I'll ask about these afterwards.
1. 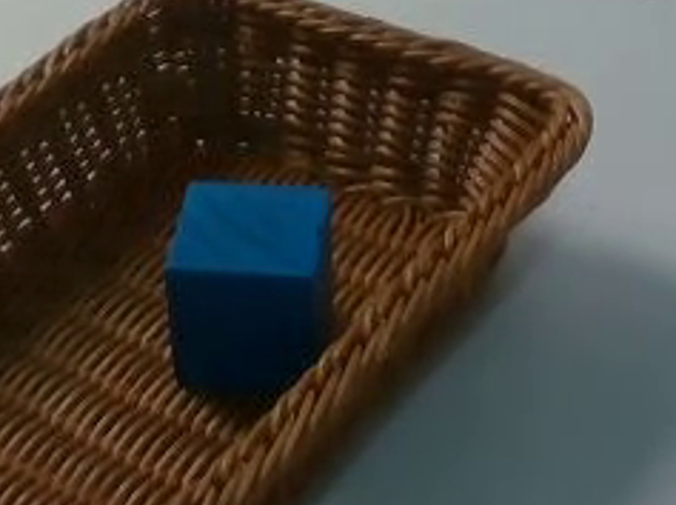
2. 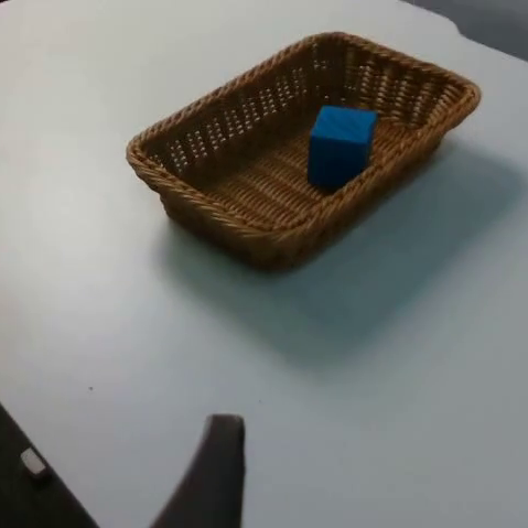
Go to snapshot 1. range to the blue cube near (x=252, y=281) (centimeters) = 56.6
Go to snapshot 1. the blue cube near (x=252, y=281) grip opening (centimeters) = 5.5
